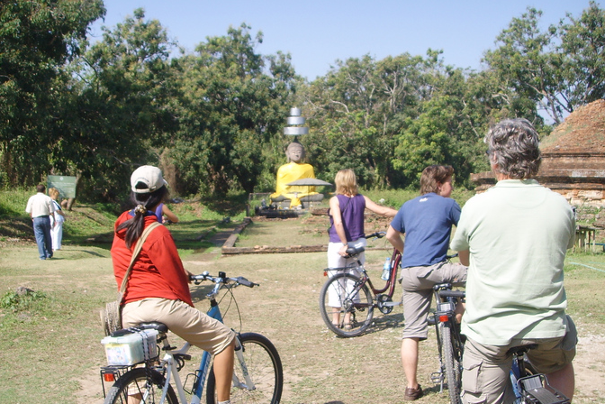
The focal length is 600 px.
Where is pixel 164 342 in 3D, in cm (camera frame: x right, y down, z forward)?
(-77, 78, 331)

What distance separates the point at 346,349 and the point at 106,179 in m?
22.2

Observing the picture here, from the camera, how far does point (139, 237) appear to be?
3117 mm

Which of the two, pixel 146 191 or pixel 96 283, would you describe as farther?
pixel 96 283

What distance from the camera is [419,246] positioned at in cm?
446

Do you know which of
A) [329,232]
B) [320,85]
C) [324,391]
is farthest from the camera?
[320,85]

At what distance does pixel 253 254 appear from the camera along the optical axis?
13.7m

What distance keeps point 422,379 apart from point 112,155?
1389cm

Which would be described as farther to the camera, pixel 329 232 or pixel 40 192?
pixel 40 192

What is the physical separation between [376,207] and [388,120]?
140ft

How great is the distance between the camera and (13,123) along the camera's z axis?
14.2 metres

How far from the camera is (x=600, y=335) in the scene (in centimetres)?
587

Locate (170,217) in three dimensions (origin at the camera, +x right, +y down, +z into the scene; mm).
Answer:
(-1460, 174, 6627)

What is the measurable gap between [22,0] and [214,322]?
539 inches

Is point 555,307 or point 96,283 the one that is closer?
point 555,307

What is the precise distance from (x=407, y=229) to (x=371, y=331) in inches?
84.9

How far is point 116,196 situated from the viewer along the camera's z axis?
101ft

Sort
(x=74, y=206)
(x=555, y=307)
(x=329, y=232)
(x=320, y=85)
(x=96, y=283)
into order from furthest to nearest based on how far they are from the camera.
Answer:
(x=320, y=85) > (x=74, y=206) > (x=96, y=283) > (x=329, y=232) > (x=555, y=307)

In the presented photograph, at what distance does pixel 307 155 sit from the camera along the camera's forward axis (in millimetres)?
46941

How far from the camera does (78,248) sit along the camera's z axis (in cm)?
1404

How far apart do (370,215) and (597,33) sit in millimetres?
18718

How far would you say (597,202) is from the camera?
56.0ft

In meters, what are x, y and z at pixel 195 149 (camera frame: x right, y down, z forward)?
(-6.18, -3.05, 34.76)
